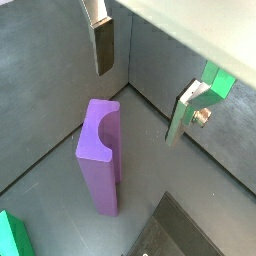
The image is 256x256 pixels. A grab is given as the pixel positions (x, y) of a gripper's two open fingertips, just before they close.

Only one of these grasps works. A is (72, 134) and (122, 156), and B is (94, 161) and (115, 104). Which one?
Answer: A

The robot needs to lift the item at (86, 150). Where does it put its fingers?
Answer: [[74, 182], [127, 120]]

